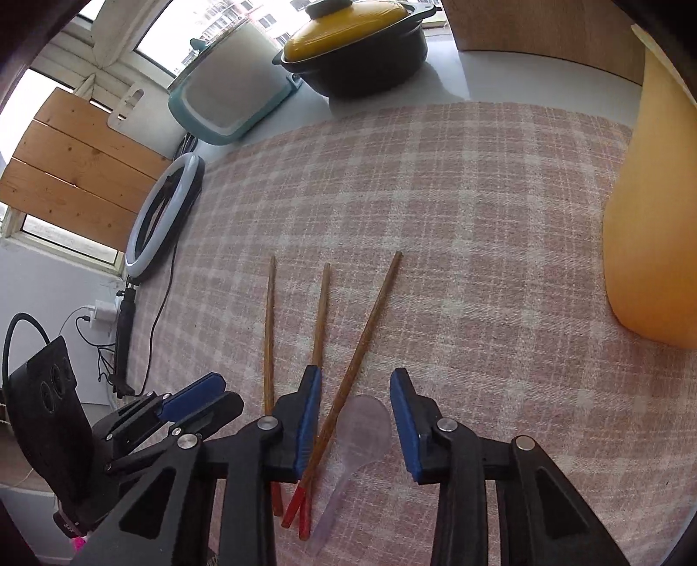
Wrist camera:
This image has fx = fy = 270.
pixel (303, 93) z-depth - 29 centimetres
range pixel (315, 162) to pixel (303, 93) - 18 centimetres
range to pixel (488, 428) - 12 centimetres
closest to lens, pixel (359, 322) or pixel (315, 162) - pixel (359, 322)
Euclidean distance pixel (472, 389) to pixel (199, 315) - 27 centimetres
